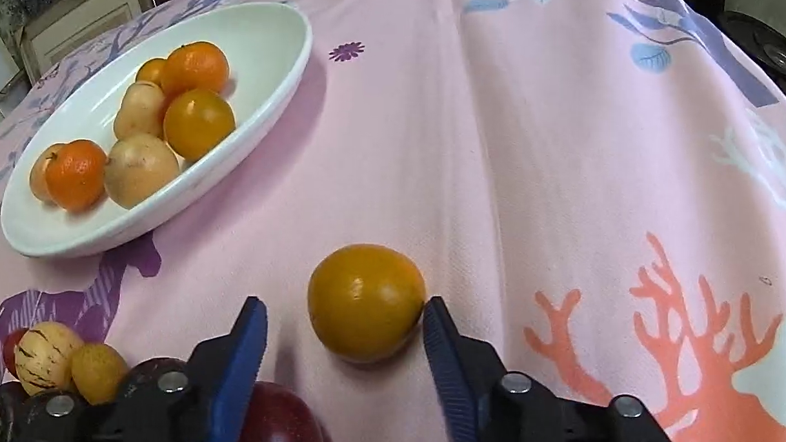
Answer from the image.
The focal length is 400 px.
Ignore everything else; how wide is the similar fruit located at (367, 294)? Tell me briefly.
The similar fruit located at (367, 294) measures 35 millimeters across.
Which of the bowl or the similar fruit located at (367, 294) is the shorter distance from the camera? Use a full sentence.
Of the bowl and the similar fruit located at (367, 294), the lower depth value goes to the similar fruit.
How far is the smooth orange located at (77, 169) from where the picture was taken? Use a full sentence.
Seen from the camera, the smooth orange located at (77, 169) lies at a depth of 195 millimeters.
